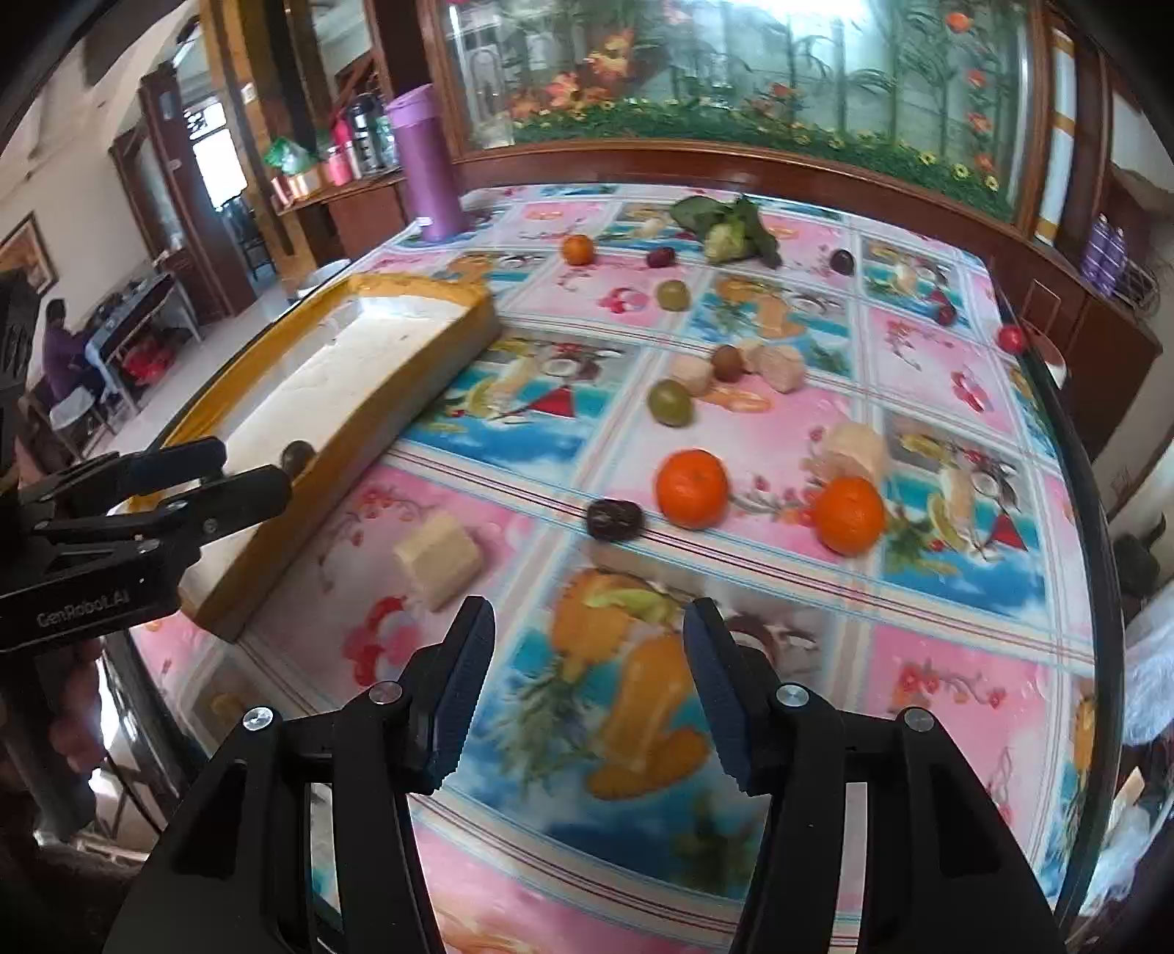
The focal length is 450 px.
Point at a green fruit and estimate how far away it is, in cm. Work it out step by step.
Pixel: (670, 402)
Endpoints: (646, 402), (692, 402)
Apparent size = 692 - 646 = 46 px
Real size ≈ 2.5 cm
Distance from the camera = focal length * real size / apparent size = 450 * 2.5 / 46 = 24.5 cm
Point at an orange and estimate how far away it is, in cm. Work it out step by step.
Pixel: (690, 478)
Endpoints: (692, 449), (692, 529)
Apparent size = 529 - 449 = 80 px
Real size ≈ 3.5 cm
Distance from the camera = focal length * real size / apparent size = 450 * 3.5 / 80 = 19.7 cm
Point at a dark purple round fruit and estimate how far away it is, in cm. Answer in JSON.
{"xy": [841, 263], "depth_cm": 34.7}
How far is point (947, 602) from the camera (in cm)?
15.9
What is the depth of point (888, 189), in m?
0.76
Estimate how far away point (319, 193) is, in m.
1.37
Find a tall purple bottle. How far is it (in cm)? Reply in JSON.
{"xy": [430, 160], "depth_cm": 42.5}
